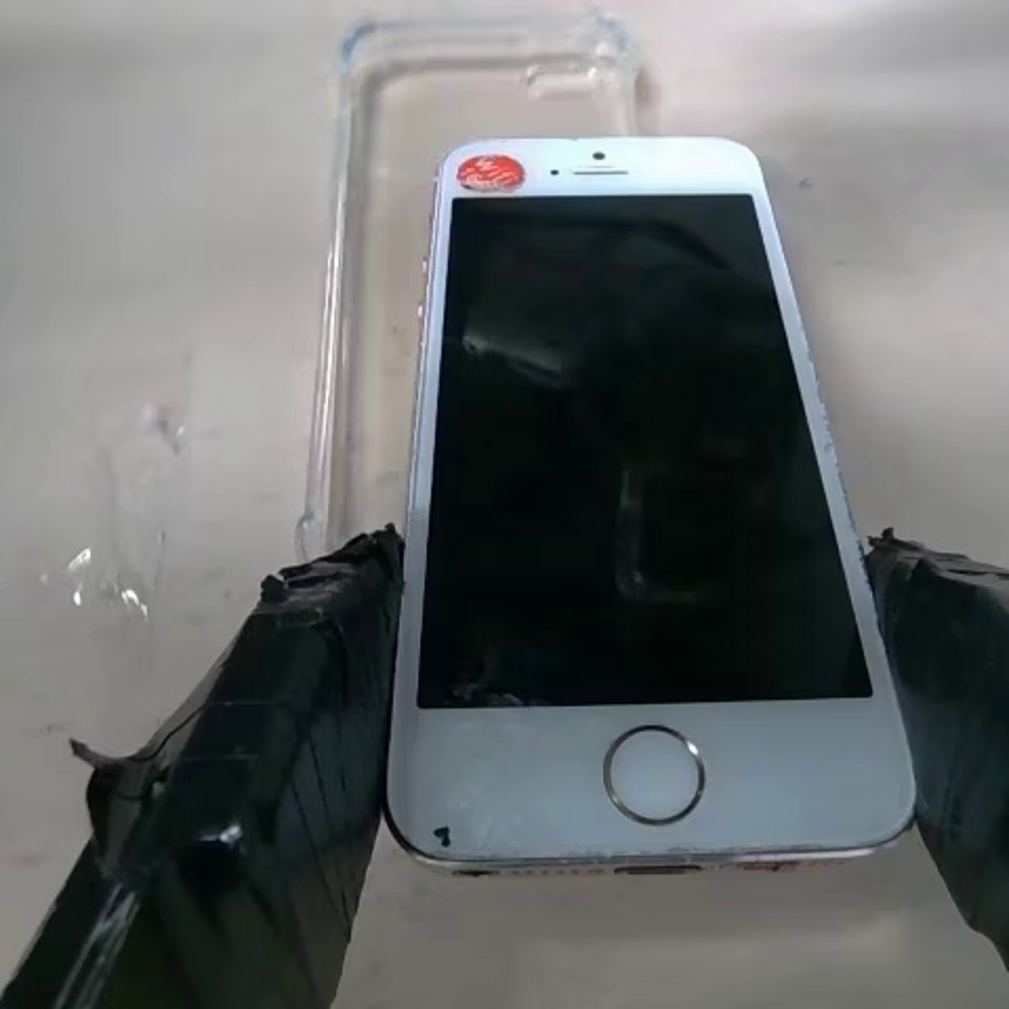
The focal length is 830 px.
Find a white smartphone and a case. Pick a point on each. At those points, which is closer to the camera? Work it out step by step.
White smartphone: pixel (642, 684), depth ≈ 8.8 cm
Case: pixel (423, 85), depth ≈ 16.1 cm
Comparison: 8.8 < 16.1
Closer: white smartphone
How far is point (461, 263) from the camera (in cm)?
12.6
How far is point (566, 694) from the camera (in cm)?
8.7
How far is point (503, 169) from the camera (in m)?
0.138
